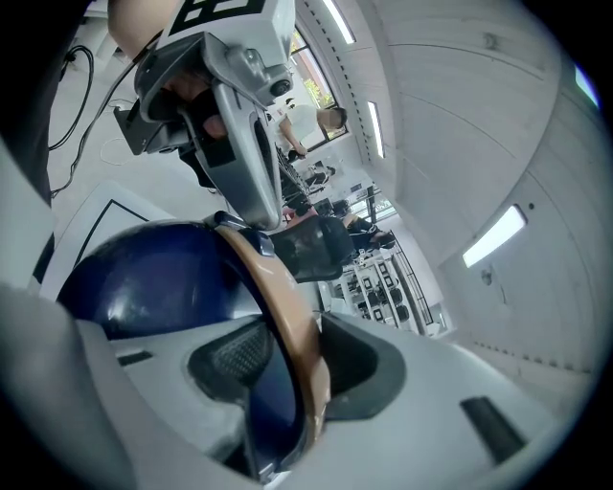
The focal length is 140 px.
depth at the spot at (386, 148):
102.7 in.
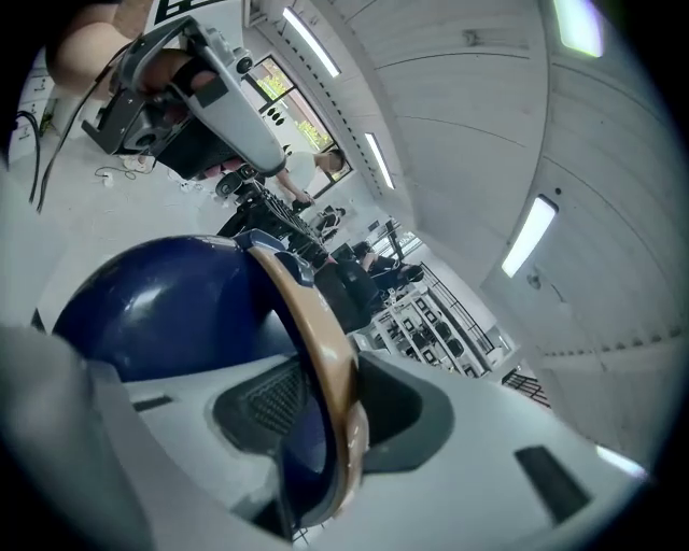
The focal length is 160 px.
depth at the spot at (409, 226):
154.5 in.
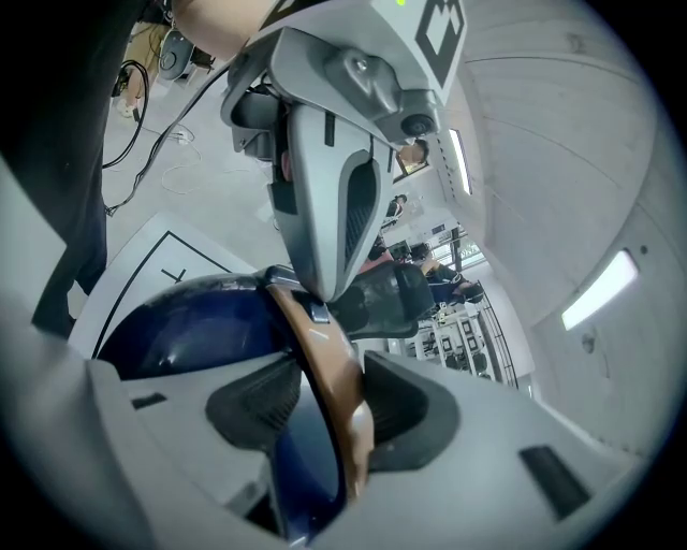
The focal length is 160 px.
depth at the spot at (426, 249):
207.8 in.
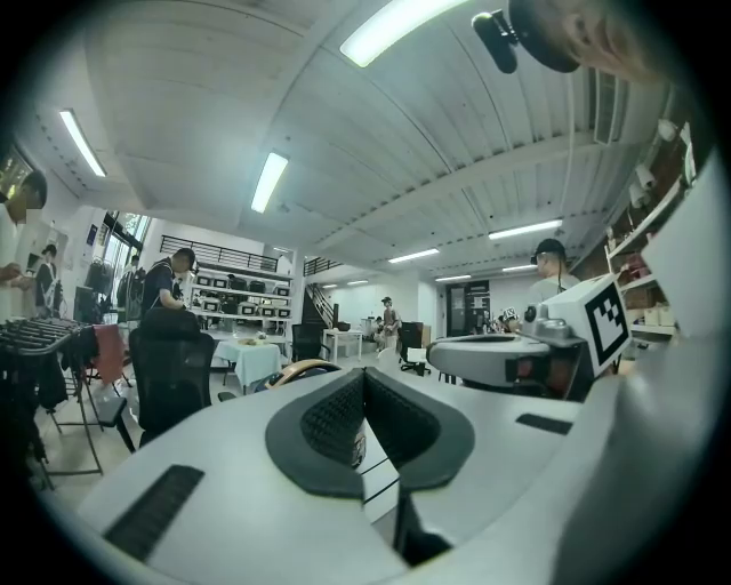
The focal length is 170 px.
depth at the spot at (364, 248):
169.7 in.
